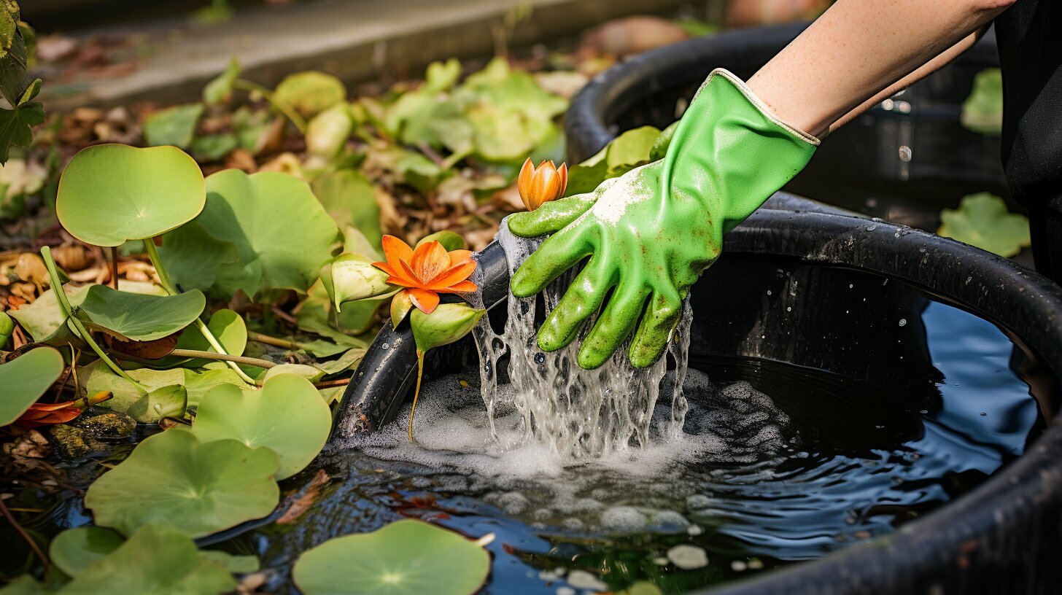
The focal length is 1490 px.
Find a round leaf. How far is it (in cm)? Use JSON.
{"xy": [185, 485], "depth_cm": 97.3}
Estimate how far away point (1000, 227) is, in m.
1.539
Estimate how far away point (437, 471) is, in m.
1.044
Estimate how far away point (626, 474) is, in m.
1.046
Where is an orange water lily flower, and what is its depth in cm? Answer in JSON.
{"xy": [426, 271], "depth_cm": 104.8}
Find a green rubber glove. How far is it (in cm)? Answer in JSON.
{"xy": [657, 224], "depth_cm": 103.8}
